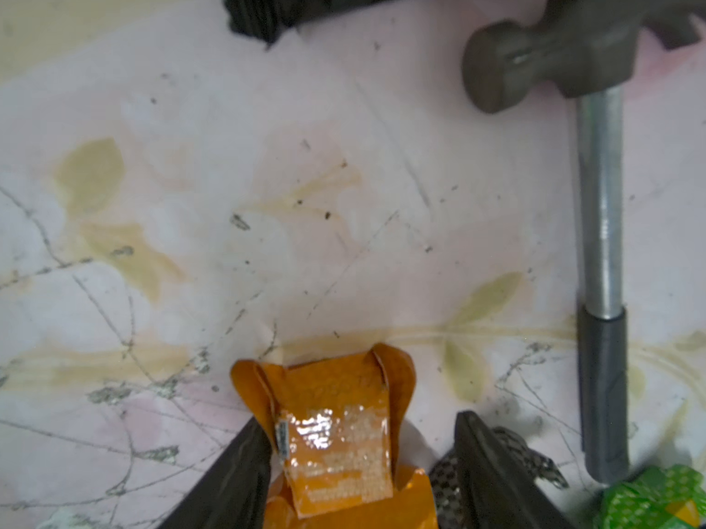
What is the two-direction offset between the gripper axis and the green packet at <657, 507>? Right: 13.1 cm / down: 6.9 cm.
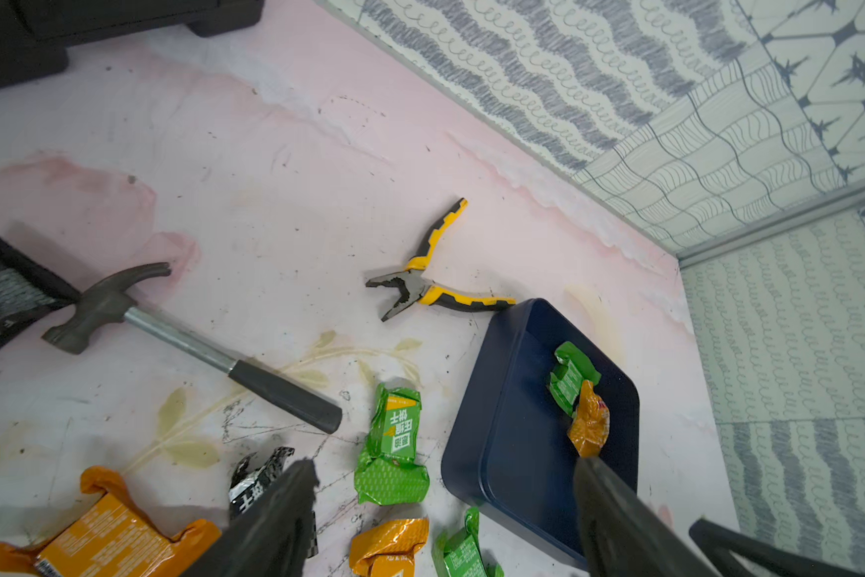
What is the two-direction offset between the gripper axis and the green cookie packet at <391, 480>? Left: 3.9 cm / down: 13.6 cm.
